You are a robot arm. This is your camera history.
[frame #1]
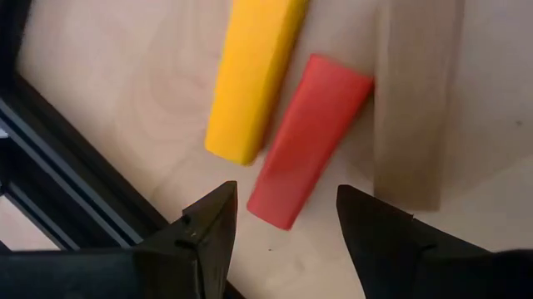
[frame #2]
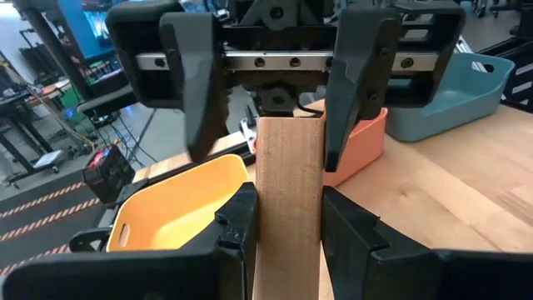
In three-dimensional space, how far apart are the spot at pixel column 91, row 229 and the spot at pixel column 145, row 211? ~118 mm.
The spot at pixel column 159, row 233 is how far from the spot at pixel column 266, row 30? ~414 mm.
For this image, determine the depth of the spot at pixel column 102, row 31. ~1002 mm.
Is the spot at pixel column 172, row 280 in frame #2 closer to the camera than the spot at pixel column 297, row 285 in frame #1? Yes.
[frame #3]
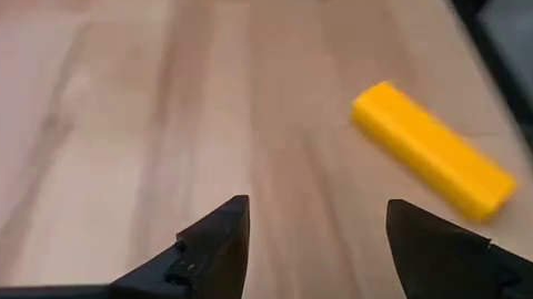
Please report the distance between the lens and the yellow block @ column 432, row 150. ~157 mm.
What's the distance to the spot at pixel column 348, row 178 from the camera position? ~167 mm.
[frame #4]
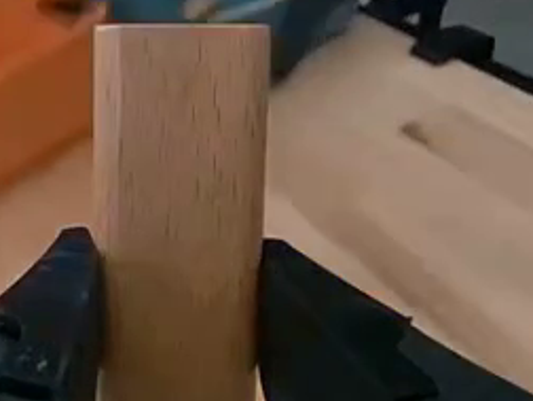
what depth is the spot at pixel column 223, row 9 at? ~560 mm.
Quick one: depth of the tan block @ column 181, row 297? ~92 mm.
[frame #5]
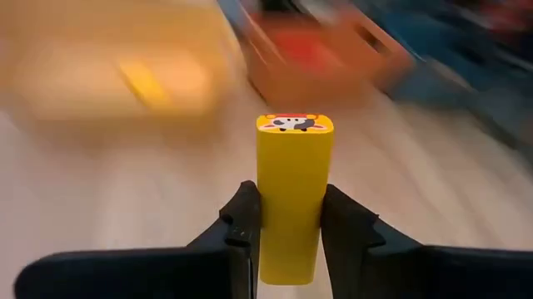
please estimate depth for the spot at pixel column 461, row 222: ~330 mm.
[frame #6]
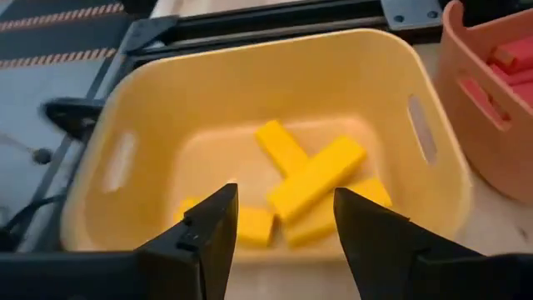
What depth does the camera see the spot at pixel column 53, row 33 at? ~2100 mm.
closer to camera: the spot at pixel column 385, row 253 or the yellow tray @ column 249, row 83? The spot at pixel column 385, row 253.
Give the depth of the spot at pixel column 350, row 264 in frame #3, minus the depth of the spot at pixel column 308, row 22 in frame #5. -294 mm.
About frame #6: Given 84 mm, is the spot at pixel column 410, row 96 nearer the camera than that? No.
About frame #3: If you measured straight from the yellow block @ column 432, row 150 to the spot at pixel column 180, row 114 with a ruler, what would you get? ~122 mm.
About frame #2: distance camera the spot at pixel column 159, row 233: ~459 mm.
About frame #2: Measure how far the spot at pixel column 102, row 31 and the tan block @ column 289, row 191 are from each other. ~1197 mm.
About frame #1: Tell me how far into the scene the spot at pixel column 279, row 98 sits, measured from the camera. ~119 mm.
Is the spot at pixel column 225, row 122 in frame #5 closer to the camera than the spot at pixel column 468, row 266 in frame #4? Yes.
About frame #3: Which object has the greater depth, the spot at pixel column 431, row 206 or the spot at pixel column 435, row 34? The spot at pixel column 435, row 34.
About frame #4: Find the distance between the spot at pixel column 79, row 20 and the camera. ~442 mm.
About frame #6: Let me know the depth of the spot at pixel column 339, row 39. ~188 mm.
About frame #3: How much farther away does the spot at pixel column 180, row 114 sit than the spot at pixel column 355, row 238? ~35 mm.
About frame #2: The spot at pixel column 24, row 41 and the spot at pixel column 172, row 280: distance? ~5209 mm.
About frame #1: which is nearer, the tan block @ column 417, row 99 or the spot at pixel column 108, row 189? The tan block @ column 417, row 99.
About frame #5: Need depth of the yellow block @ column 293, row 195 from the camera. ~93 mm.
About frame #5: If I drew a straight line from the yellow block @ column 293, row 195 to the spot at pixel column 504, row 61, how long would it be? ~440 mm.
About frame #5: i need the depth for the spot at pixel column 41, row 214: ~190 mm.
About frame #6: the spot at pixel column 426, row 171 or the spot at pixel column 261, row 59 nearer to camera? The spot at pixel column 426, row 171.
